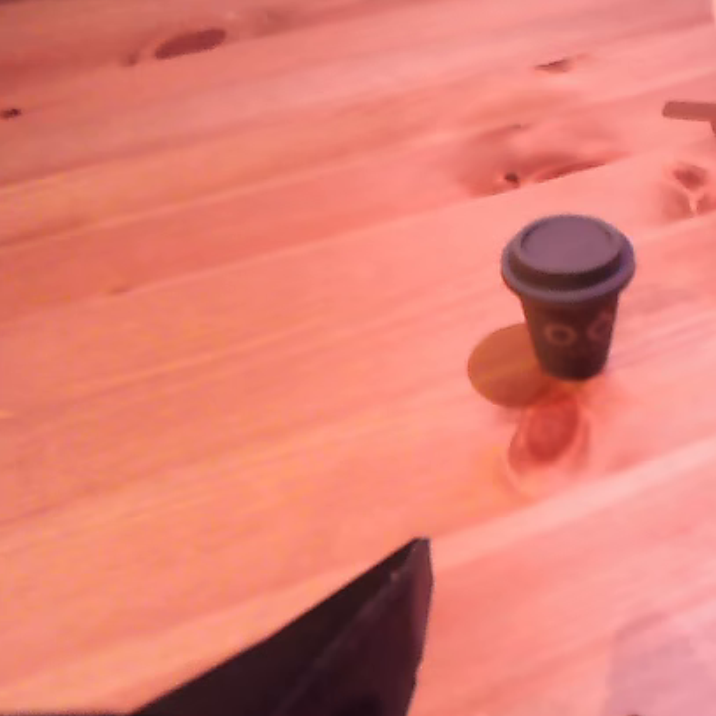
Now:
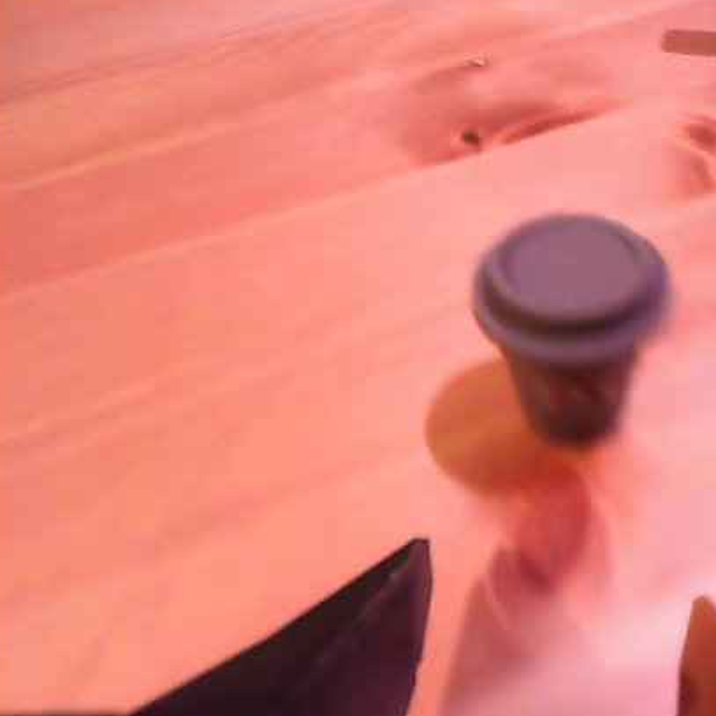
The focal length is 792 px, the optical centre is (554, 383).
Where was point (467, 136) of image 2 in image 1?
[508, 176]
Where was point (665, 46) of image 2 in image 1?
[665, 113]
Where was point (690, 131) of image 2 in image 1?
[677, 174]
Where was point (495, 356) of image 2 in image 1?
[519, 319]
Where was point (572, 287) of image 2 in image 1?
[566, 257]
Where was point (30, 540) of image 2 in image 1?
[199, 425]
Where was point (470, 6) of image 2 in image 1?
[517, 83]
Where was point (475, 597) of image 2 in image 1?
[495, 466]
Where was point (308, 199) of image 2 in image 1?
[391, 218]
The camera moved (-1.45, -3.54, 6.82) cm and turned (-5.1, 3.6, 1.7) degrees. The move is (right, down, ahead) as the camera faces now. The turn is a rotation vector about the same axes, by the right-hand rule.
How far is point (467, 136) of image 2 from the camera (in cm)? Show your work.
Same point in image 1: (508, 176)
Lens distortion: small
With the camera's turn undone = (508, 176) rotated by (5.1, -3.6, -1.7) degrees = (448, 99)
Parallax in y = 99 - 136 = -37 px
Pixels from centre = 99 - 383 = -284 px
Depth = (focal length × move down - pixels from centre × move ahead) / parallax = (792 × (-3.54) - (-284) × 6.82) / (-37) = (-2803.68 - (-1936.88)) / (-37) = -866.8 / (-37) = 23.4 cm
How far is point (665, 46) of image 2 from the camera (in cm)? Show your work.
Same point in image 1: (665, 113)
Lens distortion: small
With the camera's turn undone = (665, 113) rotated by (5.1, -3.6, -1.7) degrees = (608, 31)
Parallax in x = 608 - 665 = -57 px
Pixels from centre = 608 - 554 = 54 px
Depth = (focal length × move right - pixels from centre × move ahead) / parallax = (792 × (-1.45) - 54 × 6.82) / (-57) = (-1148.4 - 368.28) / (-57) = -1516.68 / (-57) = 26.6 cm
